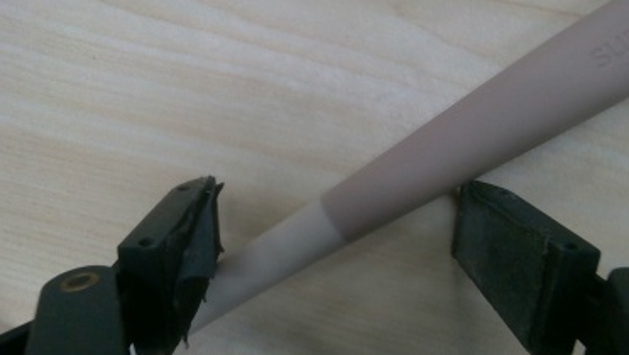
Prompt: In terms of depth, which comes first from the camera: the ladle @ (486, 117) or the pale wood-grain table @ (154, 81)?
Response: ladle

